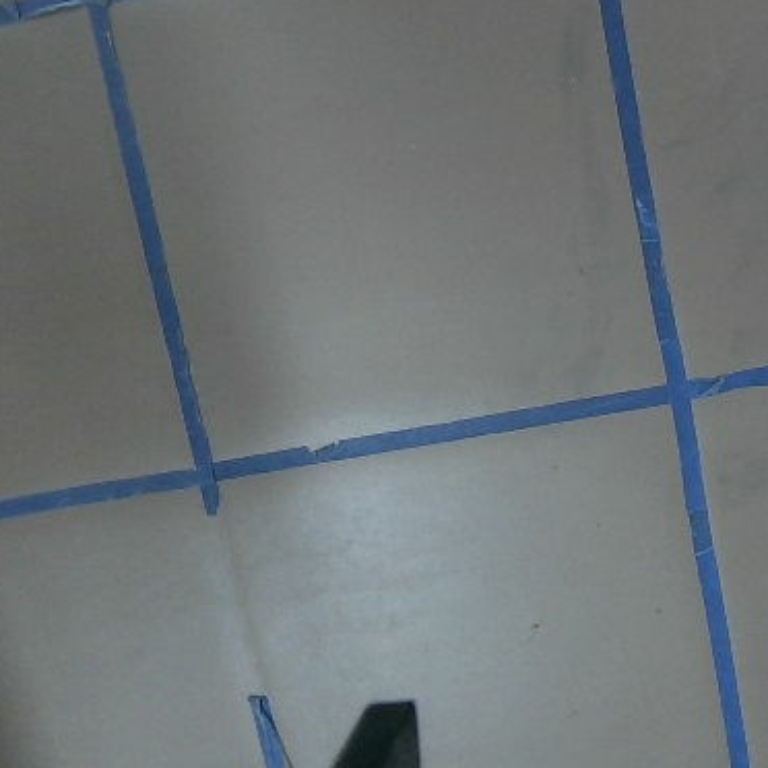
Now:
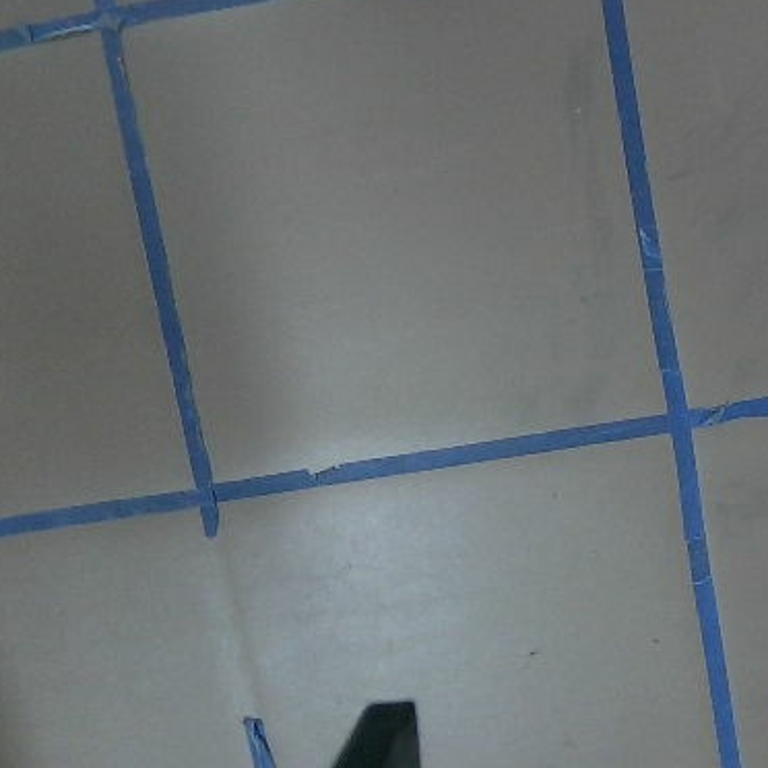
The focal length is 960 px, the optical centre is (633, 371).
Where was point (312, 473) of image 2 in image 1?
[312, 450]
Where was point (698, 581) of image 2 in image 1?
[700, 551]
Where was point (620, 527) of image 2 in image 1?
[621, 499]
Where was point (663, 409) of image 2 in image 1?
[663, 380]
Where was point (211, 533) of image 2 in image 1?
[212, 512]
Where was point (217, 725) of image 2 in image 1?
[222, 703]
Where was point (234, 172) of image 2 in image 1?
[226, 148]
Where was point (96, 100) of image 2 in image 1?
[85, 77]
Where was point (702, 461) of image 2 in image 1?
[703, 432]
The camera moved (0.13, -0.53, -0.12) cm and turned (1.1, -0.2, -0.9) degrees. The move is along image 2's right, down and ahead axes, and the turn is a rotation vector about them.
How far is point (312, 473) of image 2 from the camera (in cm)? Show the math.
In image 1: (312, 450)
Lens distortion: small
Corrected for the turn = (312, 450) rotated by (-1.1, 0.2, 0.9) degrees = (314, 463)
Shift in y = 463 - 473 = -10 px
Pixels from centre = 463 - 371 = 92 px
Depth = (focal length × move down - pixels from centre × move ahead) / shift = (960 × (-0.53) - 92 × (-0.12)) / (-10) = (-508.8 - (-11.04)) / (-10) = -497.76 / (-10) = 49.8 cm
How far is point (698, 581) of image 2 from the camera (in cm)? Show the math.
In image 1: (700, 551)
Lens distortion: small
Corrected for the turn = (700, 551) rotated by (-1.1, 0.2, 0.9) degrees = (701, 571)
Shift in y = 571 - 581 = -10 px
Pixels from centre = 571 - 371 = 200 px
Depth = (focal length × move down - pixels from centre × move ahead) / shift = (960 × (-0.53) - 200 × (-0.12)) / (-10) = (-508.8 - (-24)) / (-10) = -484.8 / (-10) = 48.5 cm
